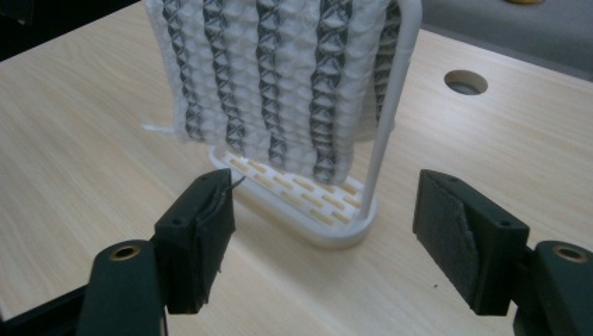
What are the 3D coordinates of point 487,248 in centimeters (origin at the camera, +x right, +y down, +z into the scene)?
(4.4, 1.8, 6.9)

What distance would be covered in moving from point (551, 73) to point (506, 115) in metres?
0.11

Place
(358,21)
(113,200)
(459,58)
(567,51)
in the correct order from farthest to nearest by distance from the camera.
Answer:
(567,51), (459,58), (113,200), (358,21)

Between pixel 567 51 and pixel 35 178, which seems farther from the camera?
pixel 567 51

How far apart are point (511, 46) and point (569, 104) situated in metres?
1.55

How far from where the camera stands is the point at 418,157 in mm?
302

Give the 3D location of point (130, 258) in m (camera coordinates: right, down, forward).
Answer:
(-0.034, 0.019, 0.062)

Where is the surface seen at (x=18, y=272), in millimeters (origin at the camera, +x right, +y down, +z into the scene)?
(-228, 86, 249)

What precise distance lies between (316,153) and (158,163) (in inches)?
7.60

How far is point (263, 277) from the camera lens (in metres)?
0.24

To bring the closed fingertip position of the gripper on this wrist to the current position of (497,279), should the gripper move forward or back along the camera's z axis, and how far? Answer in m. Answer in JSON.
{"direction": "back", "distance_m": 0.043}

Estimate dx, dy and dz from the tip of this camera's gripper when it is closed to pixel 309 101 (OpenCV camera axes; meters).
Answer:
(-0.002, -0.041, 0.048)

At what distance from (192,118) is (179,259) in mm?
170

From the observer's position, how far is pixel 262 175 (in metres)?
0.28

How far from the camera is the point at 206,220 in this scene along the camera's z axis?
73 millimetres

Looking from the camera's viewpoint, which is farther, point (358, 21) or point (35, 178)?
point (35, 178)

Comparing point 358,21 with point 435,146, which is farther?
point 435,146

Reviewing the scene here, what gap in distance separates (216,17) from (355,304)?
20.9 cm

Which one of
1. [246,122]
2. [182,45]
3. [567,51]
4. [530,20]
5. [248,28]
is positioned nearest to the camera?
[248,28]

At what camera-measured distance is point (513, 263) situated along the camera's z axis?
0.07 m

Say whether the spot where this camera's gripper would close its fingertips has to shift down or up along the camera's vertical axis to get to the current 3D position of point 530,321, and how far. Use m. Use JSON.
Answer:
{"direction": "down", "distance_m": 0.026}

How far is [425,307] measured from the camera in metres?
0.22

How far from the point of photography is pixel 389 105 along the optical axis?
0.485 feet

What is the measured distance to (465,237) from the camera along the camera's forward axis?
75 millimetres

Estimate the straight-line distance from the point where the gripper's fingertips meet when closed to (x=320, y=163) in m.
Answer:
0.09

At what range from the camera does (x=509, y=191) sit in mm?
274

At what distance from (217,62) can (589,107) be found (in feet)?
1.32
